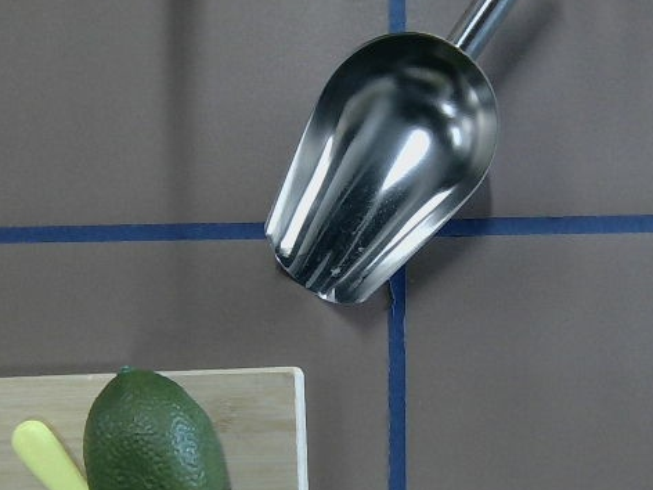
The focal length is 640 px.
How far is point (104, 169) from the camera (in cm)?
38.7
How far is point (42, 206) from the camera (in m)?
0.389
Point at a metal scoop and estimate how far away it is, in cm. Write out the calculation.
Position in the image: (400, 134)
Endpoints: (323, 94), (485, 175)
Size in pixels = sqrt((485 - 323)**2 + (175 - 94)**2) = 181 px
Actual size ~ 9.6 cm
Depth = focal length * actual size / size in pixels = 640 * 9.6 / 181 = 33.9 cm
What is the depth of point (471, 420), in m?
0.364
